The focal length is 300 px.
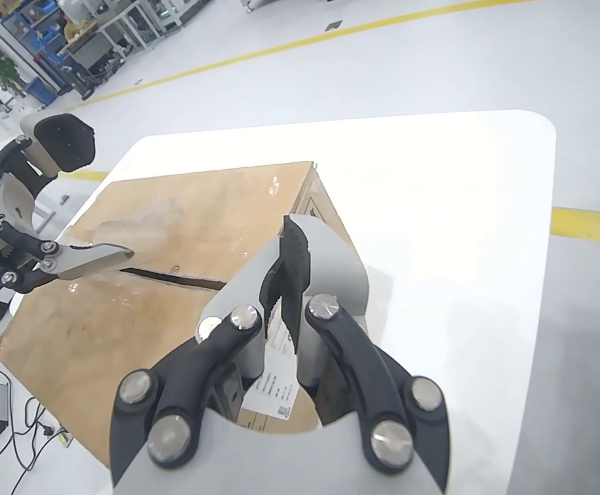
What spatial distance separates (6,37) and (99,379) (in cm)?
649.5

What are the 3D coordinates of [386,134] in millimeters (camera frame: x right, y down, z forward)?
(130, -173, 452)

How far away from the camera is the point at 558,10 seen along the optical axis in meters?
1.304

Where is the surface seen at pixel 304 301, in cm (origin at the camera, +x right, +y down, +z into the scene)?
(0.0, 1.7, 9.3)

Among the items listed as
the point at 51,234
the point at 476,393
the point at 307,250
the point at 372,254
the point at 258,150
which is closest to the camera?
the point at 307,250

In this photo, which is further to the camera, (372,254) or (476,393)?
(372,254)

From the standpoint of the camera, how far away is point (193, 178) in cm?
29.5

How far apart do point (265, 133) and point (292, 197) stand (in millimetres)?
432

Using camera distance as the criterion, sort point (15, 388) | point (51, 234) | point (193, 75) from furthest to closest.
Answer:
point (193, 75), point (51, 234), point (15, 388)

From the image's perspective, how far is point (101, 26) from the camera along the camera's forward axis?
3714 mm

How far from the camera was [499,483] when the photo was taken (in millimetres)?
212

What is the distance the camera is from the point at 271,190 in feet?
0.756

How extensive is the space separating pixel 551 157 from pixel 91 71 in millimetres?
5771

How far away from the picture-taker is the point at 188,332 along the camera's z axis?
190mm

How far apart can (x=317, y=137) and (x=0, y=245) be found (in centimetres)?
45.3

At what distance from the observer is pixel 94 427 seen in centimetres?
18.8

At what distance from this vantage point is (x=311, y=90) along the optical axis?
5.786 ft

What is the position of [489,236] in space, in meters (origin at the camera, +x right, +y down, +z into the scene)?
(0.197, -0.011, 0.310)

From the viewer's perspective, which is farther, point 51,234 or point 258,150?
point 51,234

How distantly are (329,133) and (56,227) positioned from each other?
8.156ft

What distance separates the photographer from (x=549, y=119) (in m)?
1.044

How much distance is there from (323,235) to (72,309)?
0.267m

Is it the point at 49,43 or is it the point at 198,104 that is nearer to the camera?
the point at 198,104
